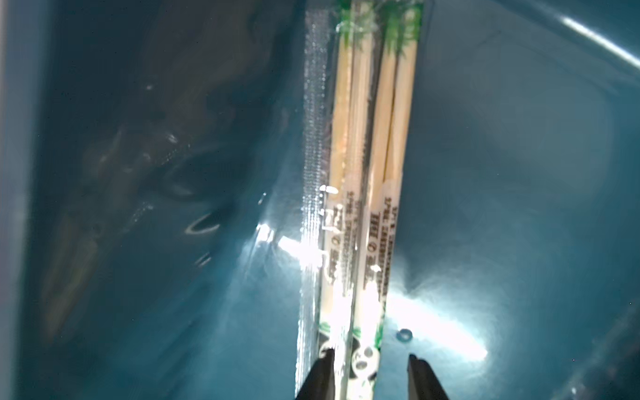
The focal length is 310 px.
(1) how far point [521, 196] from point [334, 107]
I need it in inches.
Solution: 2.5
(2) Check whether the distance from the camera to point [518, 88] exceeds 1 in. (Y/N)
Solution: Y
(3) Check whether the distance from the camera to point [639, 188] is below 6 in. (Y/N)
Solution: Y
(4) Along the viewing direction, how far away is point [521, 196]? I need it in inches.
Solution: 3.5
(5) What distance separates point [300, 210] from the camera? I need it in inches.
Solution: 4.2
(6) What's the z-distance of point [334, 107] from the camera? I need it in inches.
Solution: 3.6
(7) From point [300, 210], how far is point [548, 266]? I need it in inches.
Solution: 3.3
(8) Tell me how far into the scene point [563, 274] sits, measured from the camera. I need it in inches.
Solution: 3.7
